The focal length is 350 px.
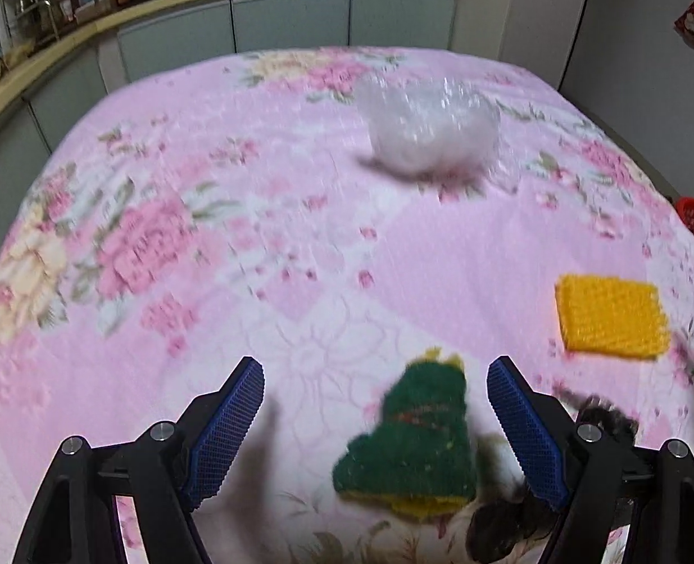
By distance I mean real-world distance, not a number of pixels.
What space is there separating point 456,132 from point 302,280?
0.128 metres

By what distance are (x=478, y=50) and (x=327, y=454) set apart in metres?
1.185

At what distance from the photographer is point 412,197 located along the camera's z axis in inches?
8.70

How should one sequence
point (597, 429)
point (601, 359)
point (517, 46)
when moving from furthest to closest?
point (517, 46) > point (601, 359) > point (597, 429)

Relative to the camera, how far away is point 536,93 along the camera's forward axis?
1.154ft

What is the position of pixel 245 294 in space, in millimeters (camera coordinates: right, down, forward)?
(-53, 7, 176)

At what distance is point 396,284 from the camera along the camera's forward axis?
0.181m

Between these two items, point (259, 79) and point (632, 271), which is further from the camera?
point (259, 79)

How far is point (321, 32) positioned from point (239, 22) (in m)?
0.261

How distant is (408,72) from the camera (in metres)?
0.344

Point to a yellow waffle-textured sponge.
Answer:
(611, 317)

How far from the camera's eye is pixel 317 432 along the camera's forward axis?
137mm

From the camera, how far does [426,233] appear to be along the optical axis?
203 mm

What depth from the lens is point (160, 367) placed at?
0.152 m

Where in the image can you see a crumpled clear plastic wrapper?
[433, 128]

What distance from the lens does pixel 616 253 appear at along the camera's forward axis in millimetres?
194

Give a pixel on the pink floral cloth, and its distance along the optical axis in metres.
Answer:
[205,249], 0.194 metres

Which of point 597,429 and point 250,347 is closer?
point 597,429

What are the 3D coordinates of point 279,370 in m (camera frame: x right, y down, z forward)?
(-0.031, 0.040, 0.153)

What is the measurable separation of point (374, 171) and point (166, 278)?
0.509 feet
